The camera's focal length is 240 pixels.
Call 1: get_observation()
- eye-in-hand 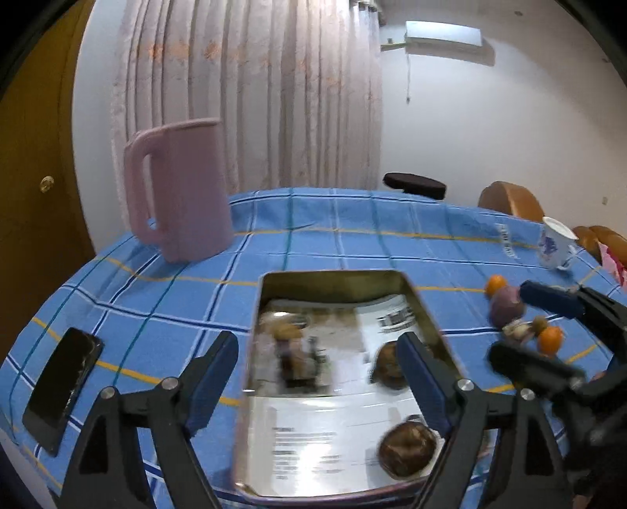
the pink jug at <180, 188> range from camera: 28.8 cm
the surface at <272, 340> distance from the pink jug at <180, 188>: 24.6 cm
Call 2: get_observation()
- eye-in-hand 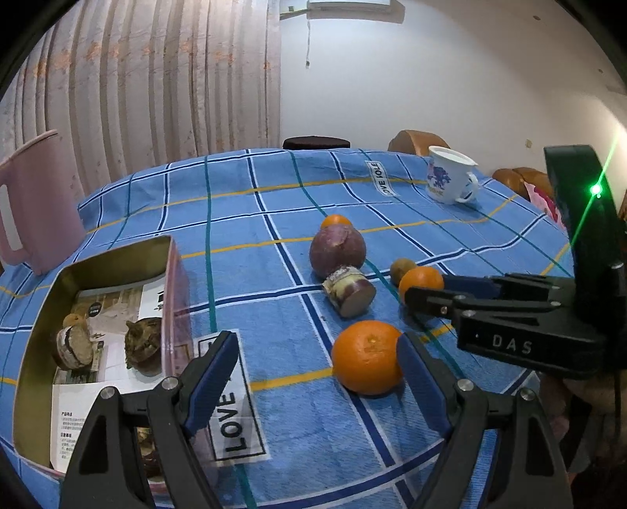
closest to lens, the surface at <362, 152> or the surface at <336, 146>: The surface at <362, 152>
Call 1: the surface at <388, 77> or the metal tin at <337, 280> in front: The metal tin at <337, 280>
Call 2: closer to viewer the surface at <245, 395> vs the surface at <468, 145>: The surface at <245, 395>
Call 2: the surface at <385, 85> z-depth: 184.1 cm
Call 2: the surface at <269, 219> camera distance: 30.5 cm
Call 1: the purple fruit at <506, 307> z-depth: 20.9 cm
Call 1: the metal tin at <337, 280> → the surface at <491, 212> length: 46.3 cm
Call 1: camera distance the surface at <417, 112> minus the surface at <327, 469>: 188.8 cm
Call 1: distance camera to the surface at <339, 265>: 33.7 cm
